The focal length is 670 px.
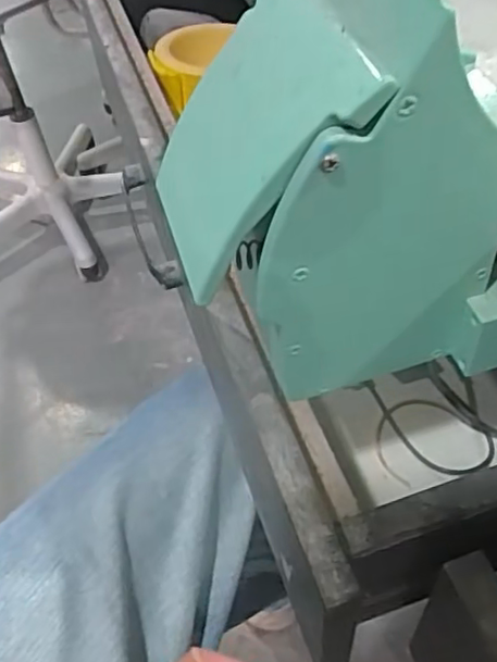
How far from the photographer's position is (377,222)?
198mm

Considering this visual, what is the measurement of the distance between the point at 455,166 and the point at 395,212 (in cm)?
2.1

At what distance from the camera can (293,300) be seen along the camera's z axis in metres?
0.214

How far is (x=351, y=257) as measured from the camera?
20.7 cm

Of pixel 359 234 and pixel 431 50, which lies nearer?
pixel 431 50

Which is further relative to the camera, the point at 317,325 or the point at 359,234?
the point at 317,325

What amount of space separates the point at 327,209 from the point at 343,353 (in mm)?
72

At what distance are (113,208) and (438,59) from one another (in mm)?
1391

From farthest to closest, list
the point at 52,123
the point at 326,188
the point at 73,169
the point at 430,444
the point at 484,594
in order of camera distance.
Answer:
the point at 52,123, the point at 73,169, the point at 430,444, the point at 484,594, the point at 326,188

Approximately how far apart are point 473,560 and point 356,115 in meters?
0.163

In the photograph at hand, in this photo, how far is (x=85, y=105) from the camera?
191.3cm

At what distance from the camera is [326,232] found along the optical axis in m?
0.195

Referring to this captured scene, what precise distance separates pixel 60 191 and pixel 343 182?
1.354 m

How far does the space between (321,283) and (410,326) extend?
51 mm

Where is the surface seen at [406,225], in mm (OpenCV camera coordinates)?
(48, -32, 203)

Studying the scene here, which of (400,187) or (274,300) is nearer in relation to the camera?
(400,187)

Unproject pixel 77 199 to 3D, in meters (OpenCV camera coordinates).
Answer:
(-0.374, -0.289, 1.451)

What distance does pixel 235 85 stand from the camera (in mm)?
212

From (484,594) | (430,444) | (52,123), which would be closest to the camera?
(484,594)

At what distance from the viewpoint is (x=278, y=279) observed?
8.08 inches

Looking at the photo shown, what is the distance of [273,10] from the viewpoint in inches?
7.96

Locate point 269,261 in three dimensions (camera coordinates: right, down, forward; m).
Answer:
(0.006, -0.021, 0.199)

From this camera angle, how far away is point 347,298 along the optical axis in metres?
0.221
